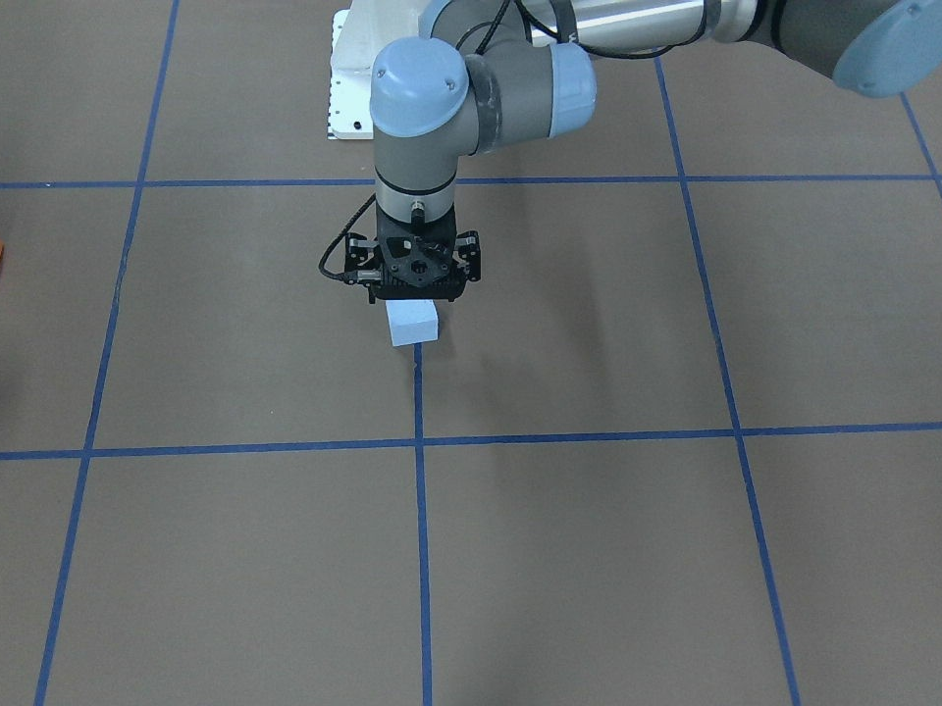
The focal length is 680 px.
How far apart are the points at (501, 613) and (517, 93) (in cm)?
53.8
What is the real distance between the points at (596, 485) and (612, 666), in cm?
19.8
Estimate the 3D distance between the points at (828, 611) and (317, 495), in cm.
60.4
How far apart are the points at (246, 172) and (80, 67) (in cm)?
34.3
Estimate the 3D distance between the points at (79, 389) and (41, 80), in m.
0.539
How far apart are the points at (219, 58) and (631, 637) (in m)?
1.023
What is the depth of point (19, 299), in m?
0.884
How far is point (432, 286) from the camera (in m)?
0.619
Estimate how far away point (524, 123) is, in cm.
56.9
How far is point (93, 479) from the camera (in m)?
0.799
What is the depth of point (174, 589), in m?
0.752
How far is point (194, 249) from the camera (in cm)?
92.8
